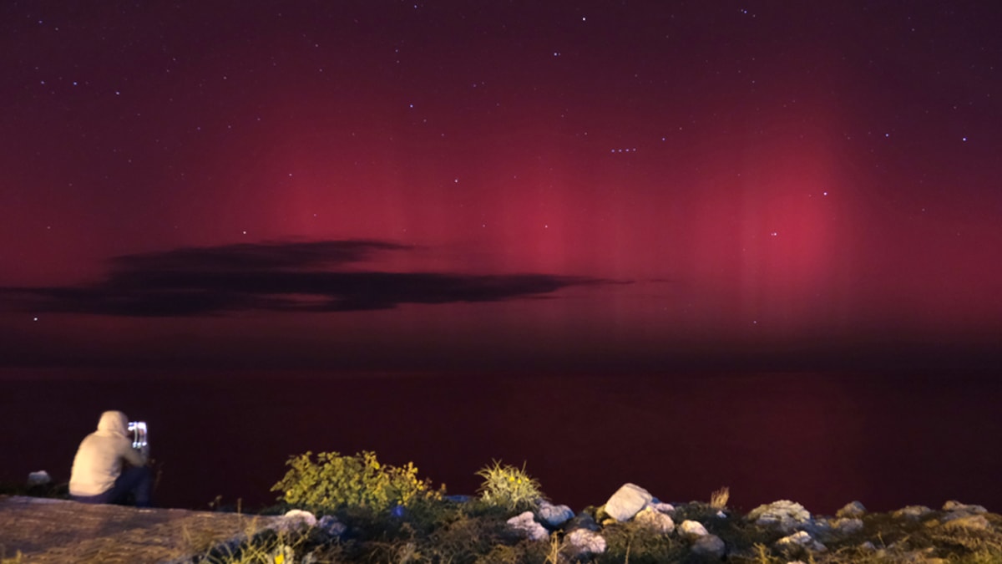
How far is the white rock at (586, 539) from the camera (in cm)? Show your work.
Endpoints: (565, 536), (606, 544)
Physical size ≈ 38.4 cm
Size in pixels = sqrt((606 - 565)^2 + (544 - 536)^2) = 42 px
Focal length ≈ 800 px
Depth = focal length * physical size / size in pixels = 800 * 38.4 / 42 = 731.4 cm
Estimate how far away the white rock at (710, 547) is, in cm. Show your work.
Endpoints: (691, 545), (725, 550)
Physical size ≈ 32.8 cm
Size in pixels = sqrt((725 - 691)^2 + (550 - 545)^2) = 34 px
Depth = focal length * physical size / size in pixels = 800 * 32.8 / 34 = 771.8 cm
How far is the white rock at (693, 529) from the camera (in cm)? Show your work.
Endpoints: (678, 526), (709, 534)
Physical size ≈ 32.5 cm
Size in pixels = sqrt((709 - 678)^2 + (534 - 526)^2) = 32 px
Depth = focal length * physical size / size in pixels = 800 * 32.5 / 32 = 812.5 cm
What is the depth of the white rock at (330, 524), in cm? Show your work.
Endpoints: (320, 517), (344, 534)
Physical size ≈ 24.1 cm
Size in pixels = sqrt((344 - 320)^2 + (534 - 517)^2) = 29 px
Depth = focal length * physical size / size in pixels = 800 * 24.1 / 29 = 664.8 cm
